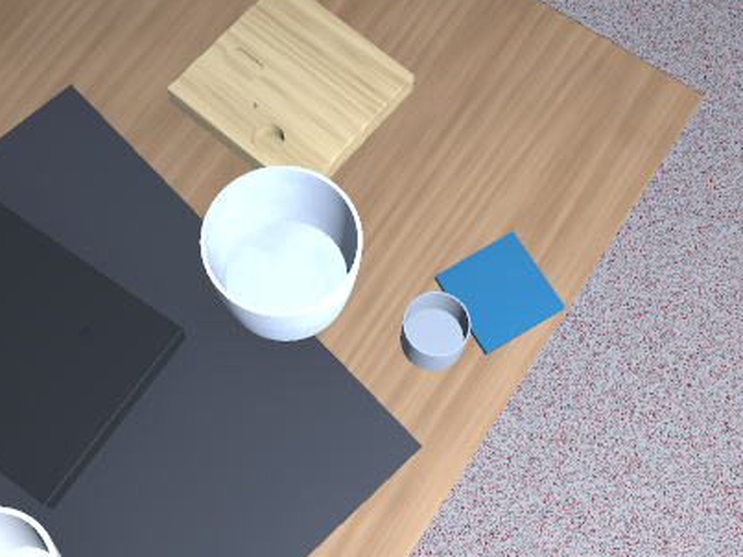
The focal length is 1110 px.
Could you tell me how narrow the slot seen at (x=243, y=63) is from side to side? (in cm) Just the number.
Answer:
1.5
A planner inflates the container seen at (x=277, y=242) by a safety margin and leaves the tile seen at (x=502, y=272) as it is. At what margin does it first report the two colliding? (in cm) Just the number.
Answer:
5.3
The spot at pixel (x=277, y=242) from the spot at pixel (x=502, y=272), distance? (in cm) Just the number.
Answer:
14.7
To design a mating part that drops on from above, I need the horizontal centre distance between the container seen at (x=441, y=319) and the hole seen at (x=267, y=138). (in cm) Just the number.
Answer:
16.8
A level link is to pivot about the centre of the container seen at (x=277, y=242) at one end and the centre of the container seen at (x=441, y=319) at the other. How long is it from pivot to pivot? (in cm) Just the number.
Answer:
10.1
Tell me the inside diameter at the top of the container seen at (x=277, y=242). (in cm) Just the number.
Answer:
8.9
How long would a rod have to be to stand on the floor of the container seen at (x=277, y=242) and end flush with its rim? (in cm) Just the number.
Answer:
6.7
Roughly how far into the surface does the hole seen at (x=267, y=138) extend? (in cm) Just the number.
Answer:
1.5
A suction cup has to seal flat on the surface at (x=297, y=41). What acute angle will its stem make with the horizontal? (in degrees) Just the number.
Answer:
90
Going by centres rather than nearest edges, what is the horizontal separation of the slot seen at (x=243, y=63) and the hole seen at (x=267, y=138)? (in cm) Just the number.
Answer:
5.9
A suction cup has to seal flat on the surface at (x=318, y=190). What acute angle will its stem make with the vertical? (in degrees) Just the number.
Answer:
86
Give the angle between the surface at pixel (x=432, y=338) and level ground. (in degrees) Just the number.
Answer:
0
